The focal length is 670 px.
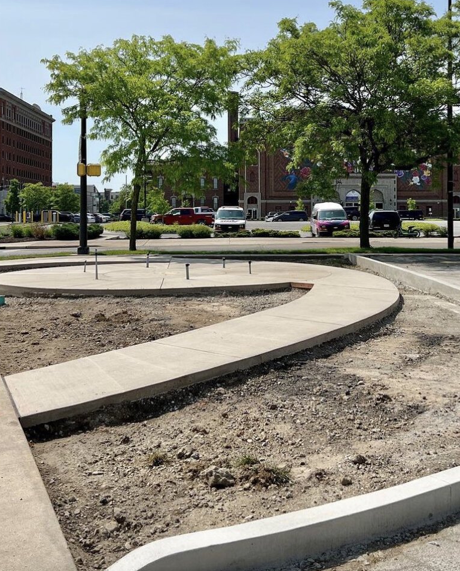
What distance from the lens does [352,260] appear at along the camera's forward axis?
19.9 meters

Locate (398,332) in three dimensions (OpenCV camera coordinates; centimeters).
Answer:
(230, 63, 919)

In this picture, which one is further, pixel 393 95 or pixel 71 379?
pixel 393 95

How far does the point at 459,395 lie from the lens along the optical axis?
6201 millimetres

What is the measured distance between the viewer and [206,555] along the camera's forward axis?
11.2 feet

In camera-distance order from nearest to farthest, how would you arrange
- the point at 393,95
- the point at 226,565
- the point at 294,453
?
the point at 226,565 < the point at 294,453 < the point at 393,95

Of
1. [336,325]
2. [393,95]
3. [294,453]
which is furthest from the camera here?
[393,95]

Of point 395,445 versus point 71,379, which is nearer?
point 395,445

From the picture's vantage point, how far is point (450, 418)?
5.58 m

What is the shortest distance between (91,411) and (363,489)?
250 centimetres

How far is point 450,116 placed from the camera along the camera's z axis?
21691 millimetres

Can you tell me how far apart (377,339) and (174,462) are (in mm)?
4544

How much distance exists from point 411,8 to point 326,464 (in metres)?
21.7

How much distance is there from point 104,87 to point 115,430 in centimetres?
2037

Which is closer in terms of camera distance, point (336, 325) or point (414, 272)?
point (336, 325)

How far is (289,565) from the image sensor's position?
3554mm

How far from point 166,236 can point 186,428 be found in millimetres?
33492

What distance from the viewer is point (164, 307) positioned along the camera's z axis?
36.5ft

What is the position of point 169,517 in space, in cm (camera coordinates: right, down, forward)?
(-34, 132, 402)

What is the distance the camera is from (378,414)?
18.7ft

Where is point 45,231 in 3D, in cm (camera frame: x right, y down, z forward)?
(-958, -286, 3524)

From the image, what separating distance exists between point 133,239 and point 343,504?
23.5 m

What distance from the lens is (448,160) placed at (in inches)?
880
